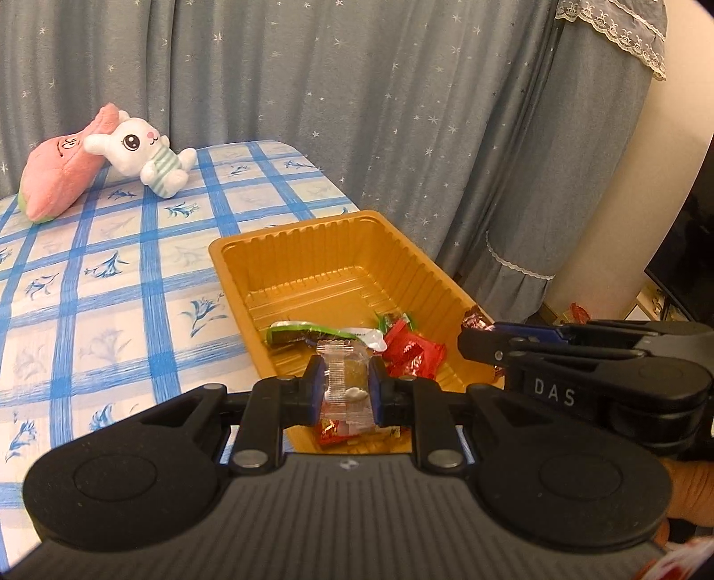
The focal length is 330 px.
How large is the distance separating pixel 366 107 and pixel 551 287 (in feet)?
3.975

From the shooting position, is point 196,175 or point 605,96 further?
point 605,96

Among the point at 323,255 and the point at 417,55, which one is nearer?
the point at 323,255

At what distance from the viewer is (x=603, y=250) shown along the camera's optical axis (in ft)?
3.774

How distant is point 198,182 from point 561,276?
152.6 centimetres

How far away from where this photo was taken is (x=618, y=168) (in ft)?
3.153

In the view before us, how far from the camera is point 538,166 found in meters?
0.989

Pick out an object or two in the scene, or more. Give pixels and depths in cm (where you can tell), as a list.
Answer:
- clear-wrapped candy (346, 379)
- green-wrapped snack (304, 333): 30.3 cm
- tabletop (112, 312): 31.0 cm

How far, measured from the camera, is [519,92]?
98.4 cm

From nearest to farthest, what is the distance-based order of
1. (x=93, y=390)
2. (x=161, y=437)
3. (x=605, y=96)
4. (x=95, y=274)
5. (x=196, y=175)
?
(x=161, y=437) < (x=93, y=390) < (x=95, y=274) < (x=196, y=175) < (x=605, y=96)

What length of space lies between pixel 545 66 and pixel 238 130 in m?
1.071

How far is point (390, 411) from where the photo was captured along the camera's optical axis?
0.319 ft

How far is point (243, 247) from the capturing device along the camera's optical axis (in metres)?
0.343

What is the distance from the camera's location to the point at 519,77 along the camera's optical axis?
0.944m

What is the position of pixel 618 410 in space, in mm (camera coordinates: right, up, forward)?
(80, -38, 69)

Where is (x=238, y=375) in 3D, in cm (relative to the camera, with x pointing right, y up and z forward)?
(-10.3, -8.7, 29.3)

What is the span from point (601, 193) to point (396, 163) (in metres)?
0.800

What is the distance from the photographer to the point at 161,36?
46.5 centimetres
